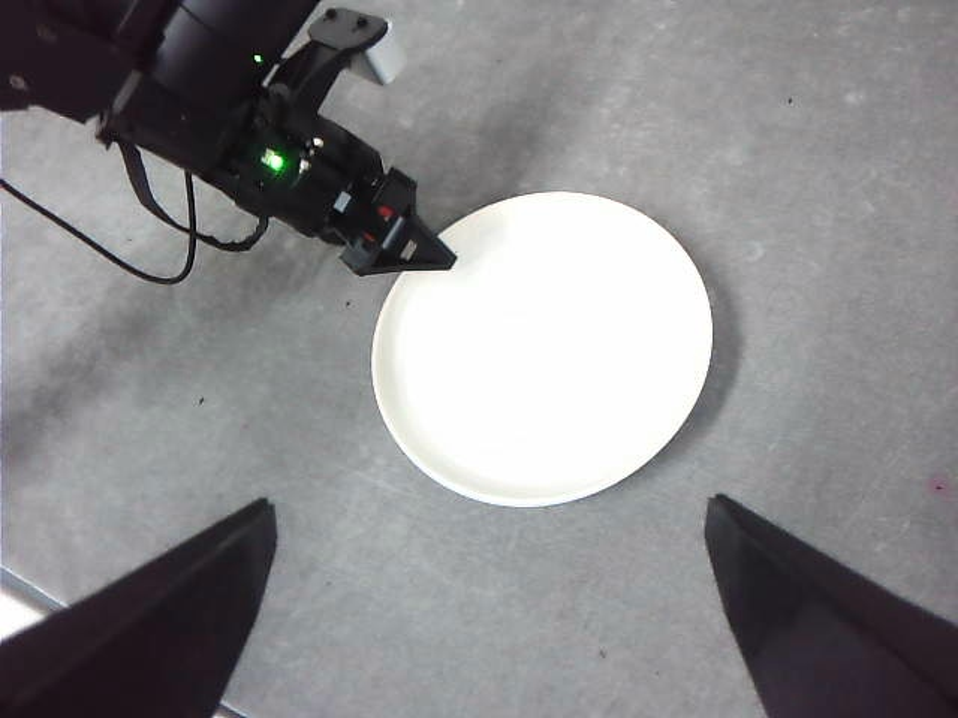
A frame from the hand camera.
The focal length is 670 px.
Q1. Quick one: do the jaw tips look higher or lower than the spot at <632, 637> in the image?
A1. The jaw tips are higher in the image.

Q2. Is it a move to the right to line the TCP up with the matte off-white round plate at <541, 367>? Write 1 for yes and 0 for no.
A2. 1

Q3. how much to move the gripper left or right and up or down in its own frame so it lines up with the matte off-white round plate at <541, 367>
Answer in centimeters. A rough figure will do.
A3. Shift 3 centimeters to the right and 9 centimeters down.

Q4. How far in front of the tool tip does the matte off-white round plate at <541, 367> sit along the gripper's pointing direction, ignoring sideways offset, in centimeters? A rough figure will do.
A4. 29 centimeters in the pointing direction.

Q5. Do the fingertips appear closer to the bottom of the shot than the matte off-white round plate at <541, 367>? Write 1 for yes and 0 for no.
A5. 1.

